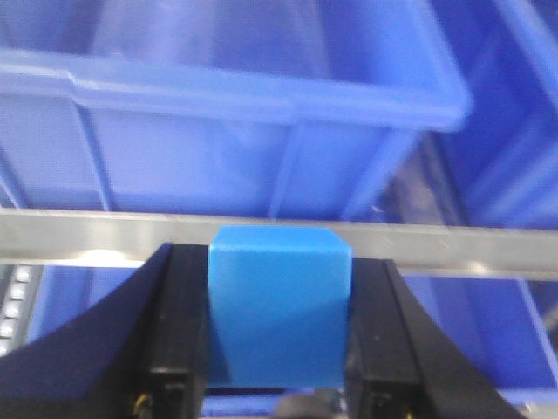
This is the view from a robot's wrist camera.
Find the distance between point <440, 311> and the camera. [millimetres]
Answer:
880 millimetres.
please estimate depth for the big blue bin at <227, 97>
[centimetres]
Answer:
25.1 centimetres.
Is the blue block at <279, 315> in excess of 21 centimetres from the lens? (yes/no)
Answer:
No.
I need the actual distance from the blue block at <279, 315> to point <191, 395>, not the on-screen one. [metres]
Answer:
0.029 metres.
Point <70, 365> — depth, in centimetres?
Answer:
6.3 centimetres.
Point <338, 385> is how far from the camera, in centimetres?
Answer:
10.6 centimetres.
